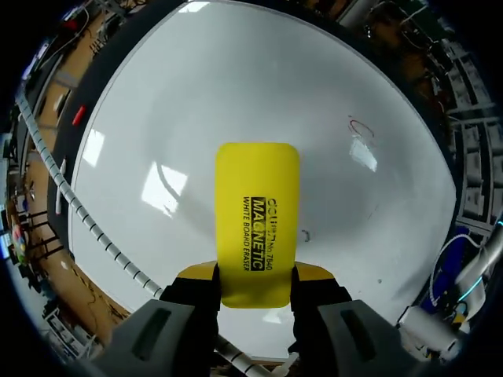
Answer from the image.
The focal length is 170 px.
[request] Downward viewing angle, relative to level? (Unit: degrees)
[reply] 86
